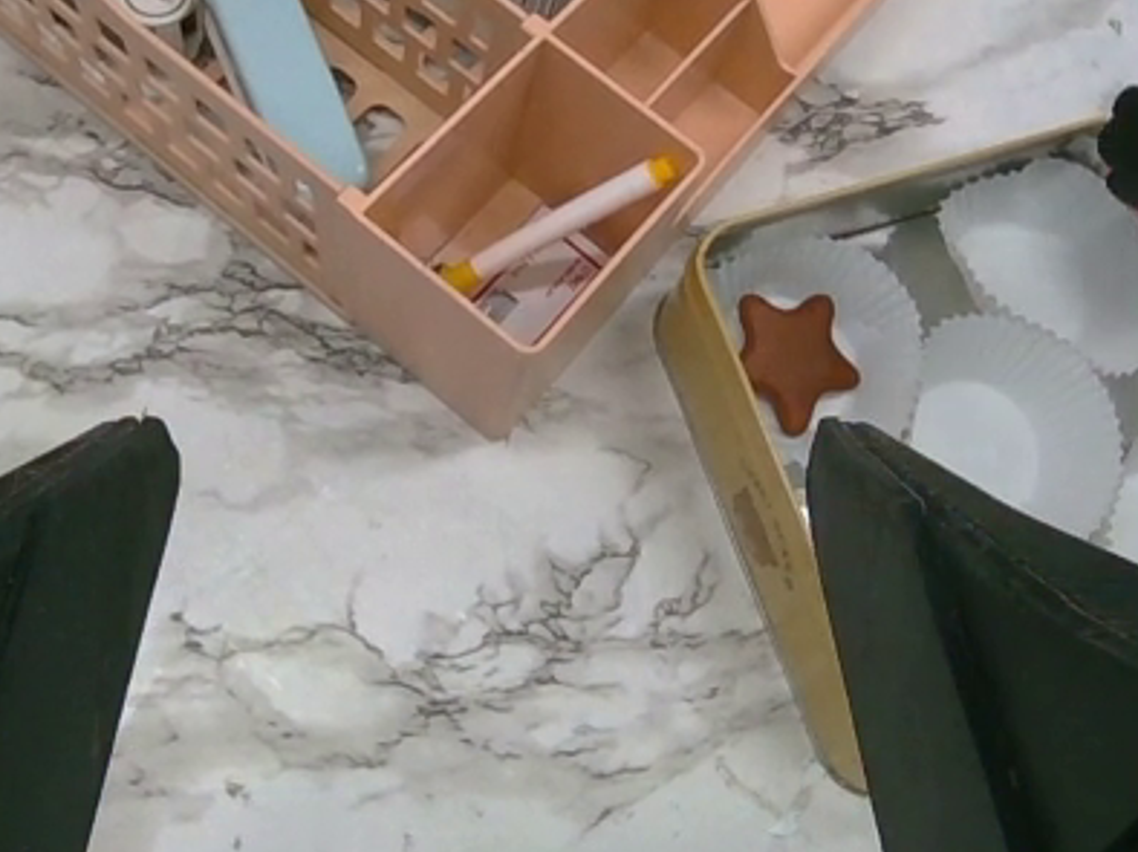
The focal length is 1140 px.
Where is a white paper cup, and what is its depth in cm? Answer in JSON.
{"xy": [1012, 414], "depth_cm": 40.0}
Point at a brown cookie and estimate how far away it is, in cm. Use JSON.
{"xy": [795, 362], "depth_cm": 38.8}
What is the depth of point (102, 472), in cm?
12.5
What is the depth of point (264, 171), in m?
0.34
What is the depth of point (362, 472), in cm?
36.9
